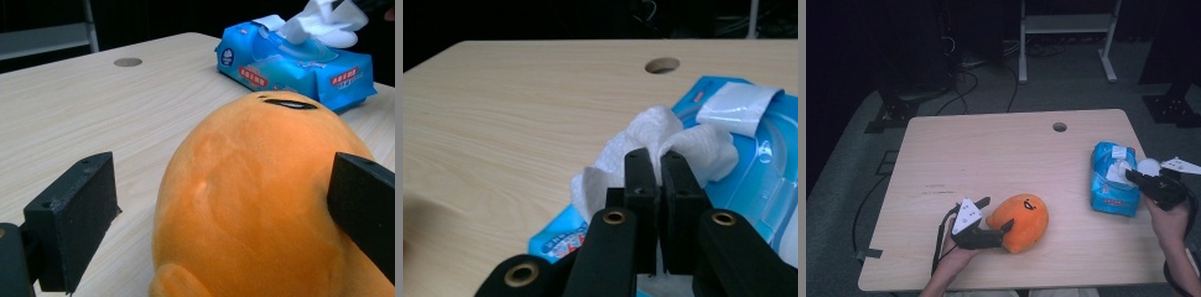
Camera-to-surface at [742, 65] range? 348 millimeters
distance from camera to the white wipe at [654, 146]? 101 millimeters
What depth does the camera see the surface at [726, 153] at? 123 millimeters
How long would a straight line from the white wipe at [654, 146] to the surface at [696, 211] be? 34 millimeters
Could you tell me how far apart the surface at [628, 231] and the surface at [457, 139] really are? 376 millimeters
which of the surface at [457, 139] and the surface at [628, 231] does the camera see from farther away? the surface at [457, 139]
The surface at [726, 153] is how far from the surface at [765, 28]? 1987 millimeters
